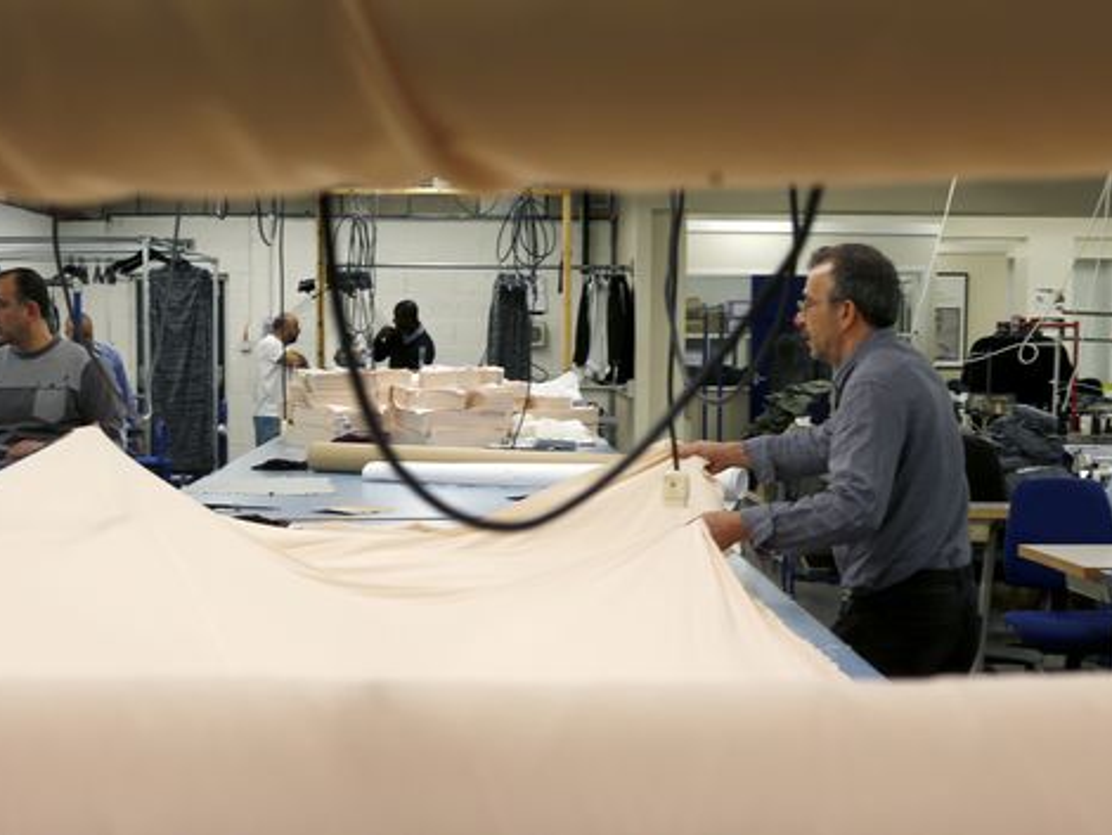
* **the man with glasses at 869,476 observed depth (m):** 4.00
* **the man with glasses at 869,476 width across (m):** 0.57
